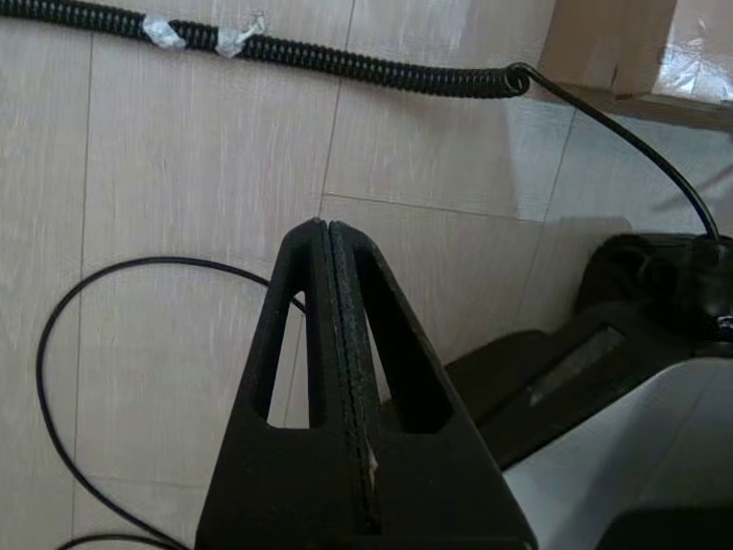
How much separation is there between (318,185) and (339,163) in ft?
0.08

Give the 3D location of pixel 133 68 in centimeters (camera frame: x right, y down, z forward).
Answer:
(-18.8, -16.8, 48.1)

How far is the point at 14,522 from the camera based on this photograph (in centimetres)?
60.0

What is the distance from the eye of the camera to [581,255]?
58.6cm

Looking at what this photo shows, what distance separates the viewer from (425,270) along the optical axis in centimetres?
57.0

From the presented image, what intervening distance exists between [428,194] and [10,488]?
1.652 feet

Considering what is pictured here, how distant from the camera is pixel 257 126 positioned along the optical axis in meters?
0.51

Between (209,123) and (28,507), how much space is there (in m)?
0.43

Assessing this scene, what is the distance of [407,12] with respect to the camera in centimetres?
50.0

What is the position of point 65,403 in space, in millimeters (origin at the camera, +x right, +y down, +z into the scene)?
(-289, 124, 565)

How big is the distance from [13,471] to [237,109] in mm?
423

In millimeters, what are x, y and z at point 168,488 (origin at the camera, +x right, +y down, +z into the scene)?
(-201, 216, 610)

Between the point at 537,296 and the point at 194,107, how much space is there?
1.137 ft

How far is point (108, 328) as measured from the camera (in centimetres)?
54.7

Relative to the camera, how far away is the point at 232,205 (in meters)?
0.53

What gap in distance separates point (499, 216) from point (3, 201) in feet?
1.41

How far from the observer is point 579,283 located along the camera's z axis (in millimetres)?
593

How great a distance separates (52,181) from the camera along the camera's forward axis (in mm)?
499
